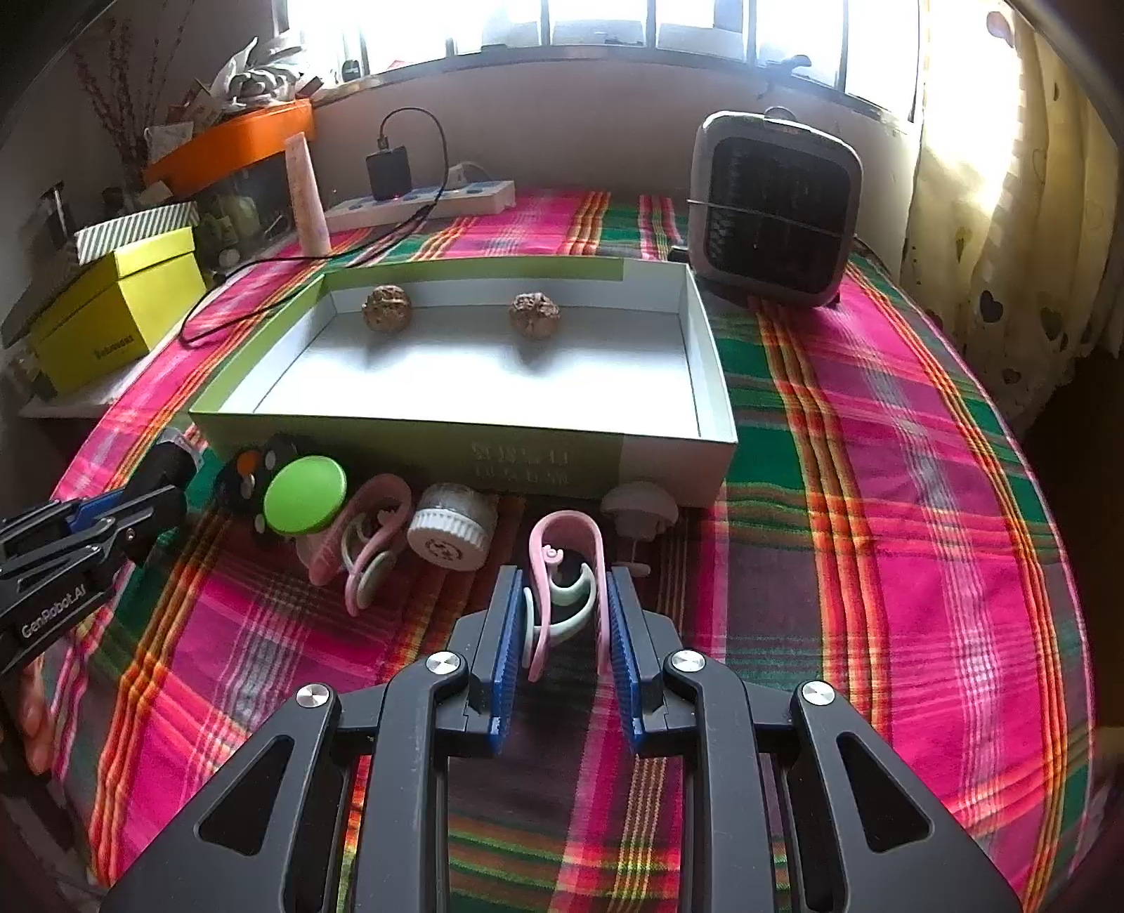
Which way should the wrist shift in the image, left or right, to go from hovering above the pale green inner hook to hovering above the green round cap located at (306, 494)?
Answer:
Left.
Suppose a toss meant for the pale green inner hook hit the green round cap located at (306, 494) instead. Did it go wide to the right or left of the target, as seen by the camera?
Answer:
Left.
